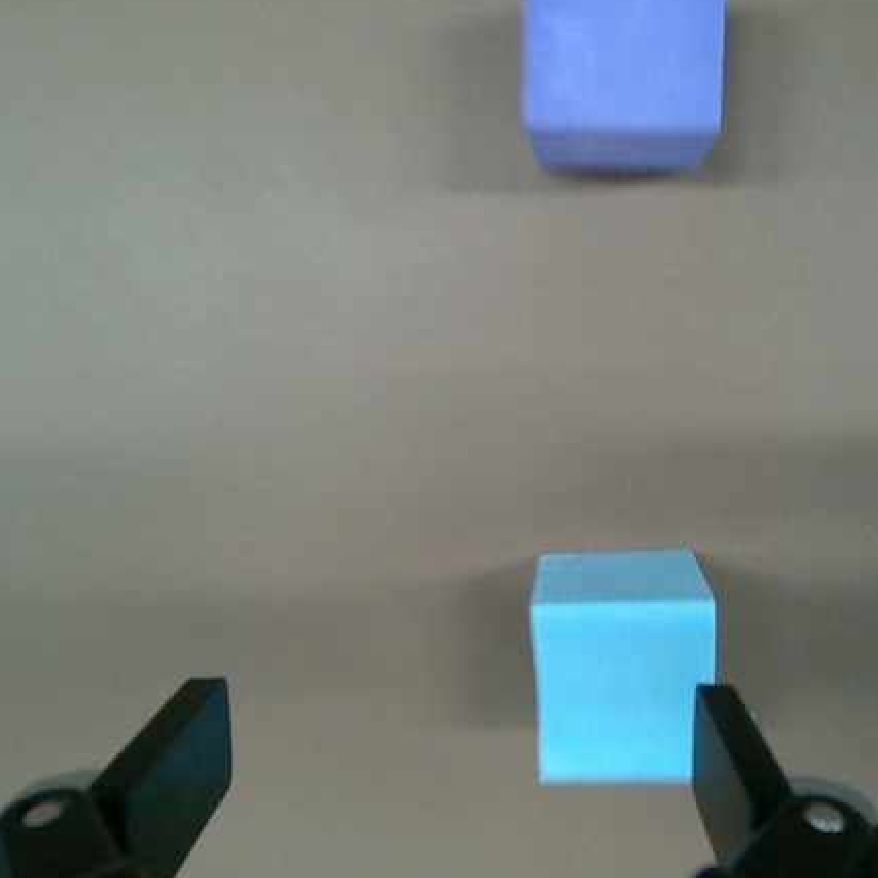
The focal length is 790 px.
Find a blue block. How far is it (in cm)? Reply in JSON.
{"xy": [623, 623], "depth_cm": 25.4}
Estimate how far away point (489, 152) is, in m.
0.303
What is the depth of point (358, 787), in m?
0.334
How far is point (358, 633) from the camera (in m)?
0.327
